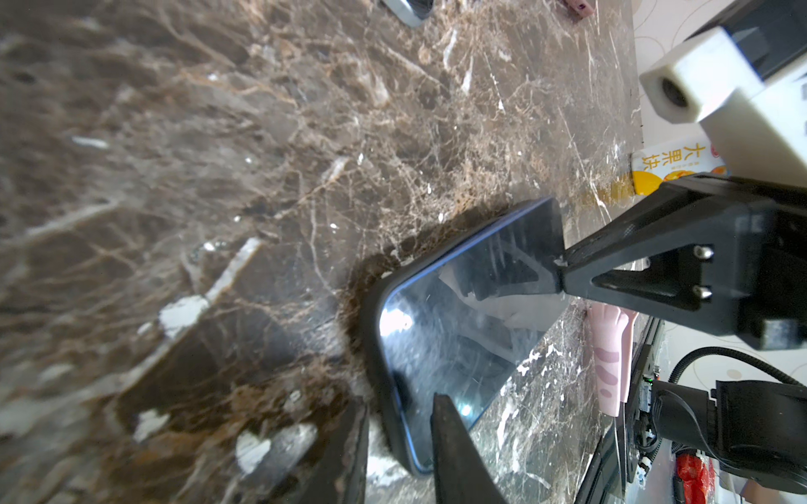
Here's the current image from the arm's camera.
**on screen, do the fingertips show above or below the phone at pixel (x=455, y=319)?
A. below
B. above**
A. below

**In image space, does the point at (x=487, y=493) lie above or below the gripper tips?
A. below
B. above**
A. below

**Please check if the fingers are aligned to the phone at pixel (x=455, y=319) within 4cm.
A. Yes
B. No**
A. Yes

